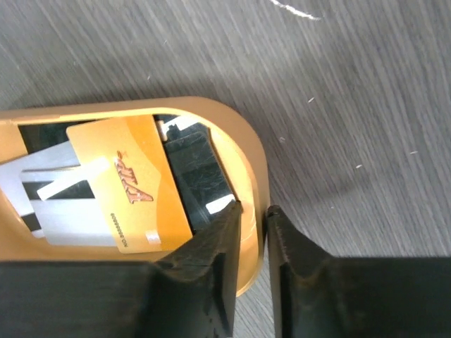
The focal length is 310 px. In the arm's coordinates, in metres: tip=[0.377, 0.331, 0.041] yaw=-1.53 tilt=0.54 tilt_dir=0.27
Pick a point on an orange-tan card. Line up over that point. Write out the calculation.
Orange-tan card: at (134, 191)
Spot straight below the gripper: (258, 195)
Offset right in the image ≈ -0.071 m
Offset up in the image ≈ -0.002 m
Image right, in the arm's axes = (cos(yaw), sin(yaw)) = (cos(-1.53), sin(-1.53)) = (0.041, -0.999)
Image up, in the arm's axes = (-sin(yaw), cos(yaw)) = (0.999, 0.041)
Move = offset right * image right + offset up * image up = -0.071 * (0.041, -0.999) + (-0.002) * (0.999, 0.041) = (-0.005, 0.071) m
Goal = tip + move = (0.377, 0.331) + (-0.005, 0.071) = (0.372, 0.402) m
Length of the move = sqrt((-0.005)^2 + 0.071^2) = 0.071 m
Lined up before moving (within 0.02 m)? 0.071 >= 0.02, so no
